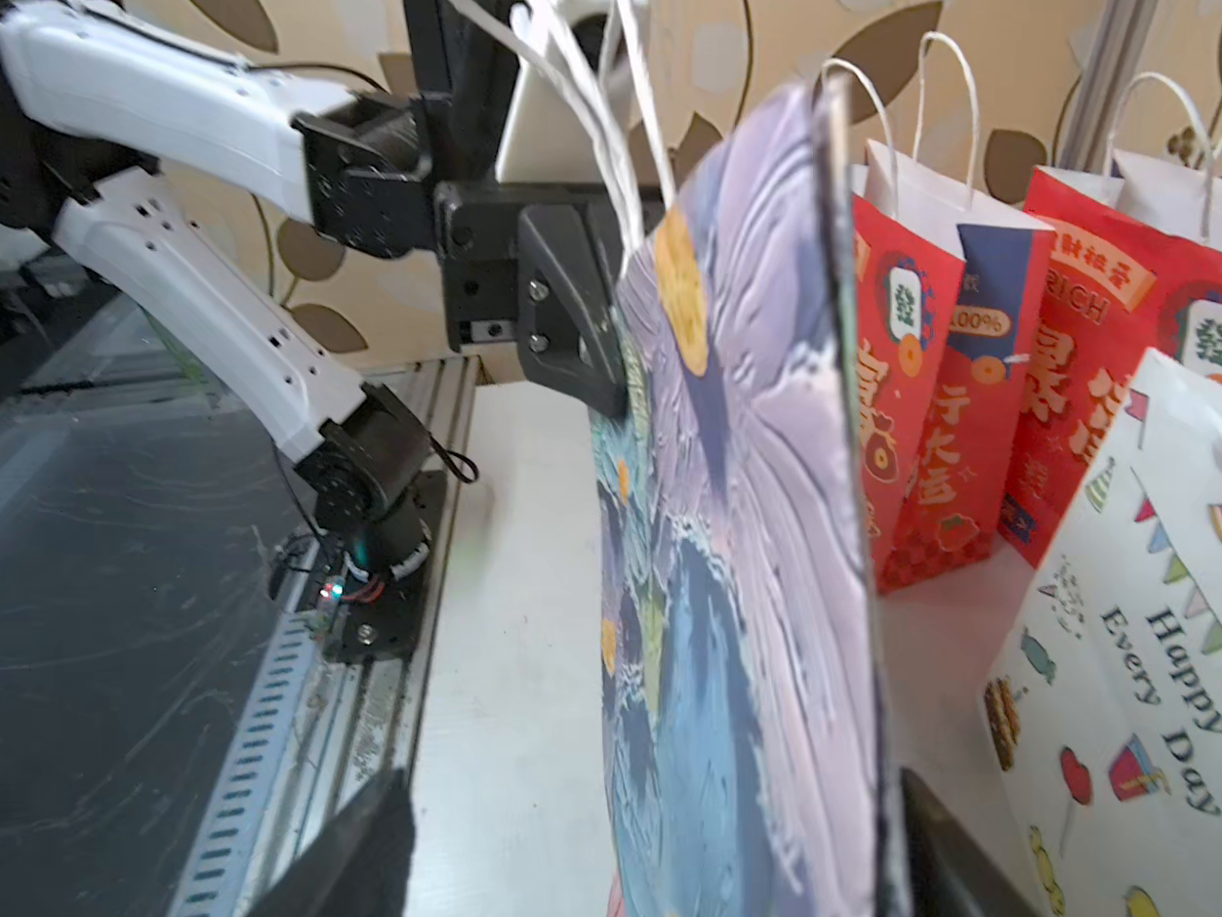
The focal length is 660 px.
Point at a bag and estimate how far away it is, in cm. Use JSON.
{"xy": [1143, 288], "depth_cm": 40.3}
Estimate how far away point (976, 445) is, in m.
0.469
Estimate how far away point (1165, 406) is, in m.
0.273
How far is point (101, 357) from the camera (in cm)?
90.6
